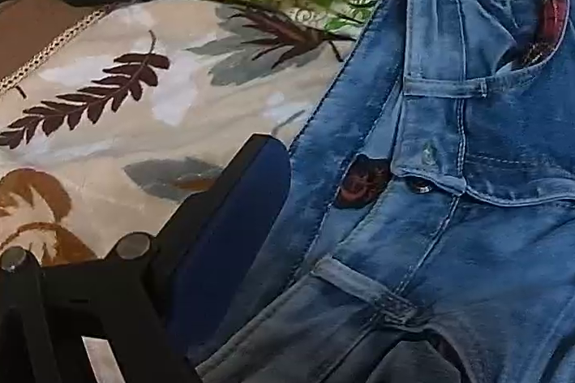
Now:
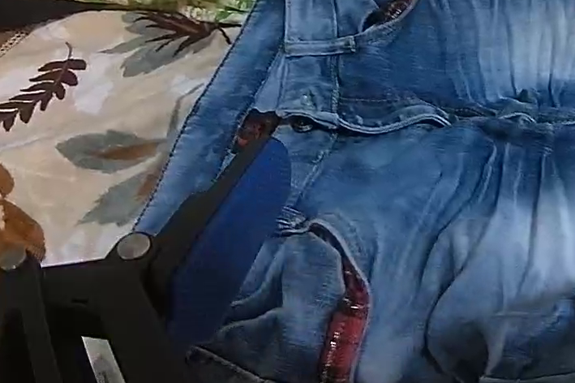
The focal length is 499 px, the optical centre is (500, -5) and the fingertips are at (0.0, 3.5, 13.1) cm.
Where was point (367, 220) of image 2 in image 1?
[494, 326]
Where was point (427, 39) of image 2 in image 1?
[569, 87]
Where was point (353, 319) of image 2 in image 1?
out of view
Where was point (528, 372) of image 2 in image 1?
out of view
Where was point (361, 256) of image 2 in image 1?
[484, 374]
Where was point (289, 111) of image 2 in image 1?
[407, 170]
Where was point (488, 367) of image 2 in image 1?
out of view
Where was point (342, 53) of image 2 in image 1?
[471, 97]
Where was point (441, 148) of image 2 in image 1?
out of view
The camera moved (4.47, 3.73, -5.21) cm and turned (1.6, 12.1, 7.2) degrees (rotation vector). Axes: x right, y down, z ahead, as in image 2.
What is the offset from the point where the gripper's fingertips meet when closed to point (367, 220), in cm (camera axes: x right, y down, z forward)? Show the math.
In image 1: (494, 326)
Lens distortion: too large to triangulate
Estimated depth ≈ 22.3 cm
Right of the camera ≈ -6.6 cm
Down from the camera ≈ 11.1 cm
From the fingertips = (right, down, depth) - fingertips = (-6.6, 11.1, 22.3) - (0.0, 3.5, 13.1) = (-6.6, 7.6, 9.2) cm
If I closed now, would that point be between the fingertips? no
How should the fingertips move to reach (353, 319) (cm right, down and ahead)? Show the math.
In image 1: out of view, so can't triangulate
Estimated depth ≈ 17.2 cm
Right of the camera ≈ -6.2 cm
Down from the camera ≈ 13.7 cm
From the fingertips = (right, down, depth) - fingertips = (-6.2, 13.7, 17.2) - (0.0, 3.5, 13.1) = (-6.2, 10.2, 4.1) cm
If I closed now, would that point be between the fingertips? no
